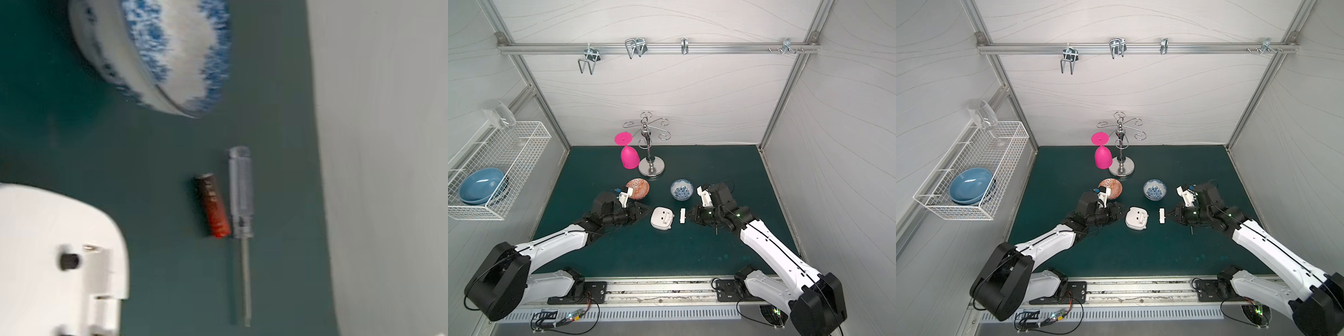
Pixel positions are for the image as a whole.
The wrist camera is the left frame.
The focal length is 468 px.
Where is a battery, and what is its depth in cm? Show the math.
Position in the image: (211, 206)
Edge pixels: (202, 174), (223, 238)
Size in pixels = sqrt((223 - 202)^2 + (238 - 174)^2) = 67 px
Real size ≈ 4.8 cm
Distance = focal length * real size / size in pixels = 468 * 4.8 / 67 = 33.5 cm
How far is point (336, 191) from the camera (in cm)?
69.7
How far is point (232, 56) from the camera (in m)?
0.419
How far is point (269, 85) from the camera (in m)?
0.501
